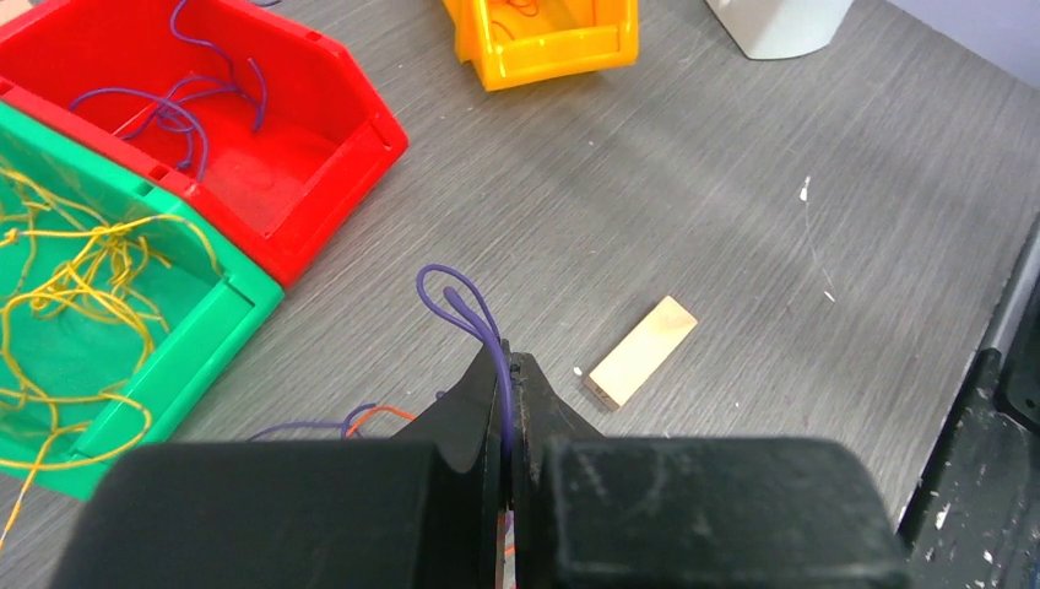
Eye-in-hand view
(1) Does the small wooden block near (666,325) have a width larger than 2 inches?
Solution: no
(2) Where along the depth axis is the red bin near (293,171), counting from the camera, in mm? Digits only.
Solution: 338
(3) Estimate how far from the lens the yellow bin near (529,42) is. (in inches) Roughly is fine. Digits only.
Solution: 14
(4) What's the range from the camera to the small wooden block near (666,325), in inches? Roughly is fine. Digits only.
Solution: 12
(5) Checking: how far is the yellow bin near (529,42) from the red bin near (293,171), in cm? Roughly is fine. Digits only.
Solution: 18
